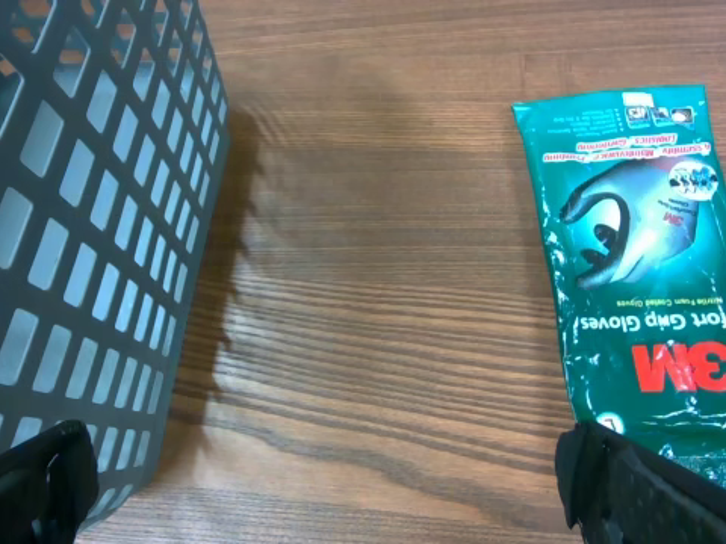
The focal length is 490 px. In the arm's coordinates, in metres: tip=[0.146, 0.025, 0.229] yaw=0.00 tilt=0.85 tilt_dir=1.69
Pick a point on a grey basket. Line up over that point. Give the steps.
Grey basket: at (38, 135)
Where the gripper would land: (383, 464)
Error right in the image: about -0.112 m
Error up in the image: about 0.107 m
Image right, in the arm's axes = (cos(yaw), sin(yaw)) = (cos(0.00), sin(0.00)) = (1.000, 0.000)
Image up, in the arm's axes = (-sin(yaw), cos(yaw)) = (0.000, 1.000)
Move = error right * image right + error up * image up = -0.112 * (1.000, 0.000) + 0.107 * (0.000, 1.000) = (-0.112, 0.107) m
Target = tip + move = (0.146, 0.025) + (-0.112, 0.107) = (0.034, 0.132) m
Length of the move = sqrt((-0.112)^2 + 0.107^2) = 0.155 m
Lined up before the move (within 0.02 m)? 0.155 >= 0.02, so no
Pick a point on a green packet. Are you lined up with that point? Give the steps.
Green packet: at (684, 375)
Where the gripper would land: (383, 464)
Error right in the image: about 0.189 m
Error up in the image: about 0.051 m
Image right, in the arm's axes = (cos(yaw), sin(yaw)) = (cos(0.00), sin(0.00)) = (1.000, 0.000)
Image up, in the arm's axes = (-sin(yaw), cos(yaw)) = (0.000, 1.000)
Move = error right * image right + error up * image up = 0.189 * (1.000, 0.000) + 0.051 * (0.000, 1.000) = (0.189, 0.051) m
Target = tip + move = (0.146, 0.025) + (0.189, 0.051) = (0.335, 0.076) m
Length of the move = sqrt(0.189^2 + 0.051^2) = 0.196 m
Lined up (within 0.02 m)? 0.196 >= 0.02, so no
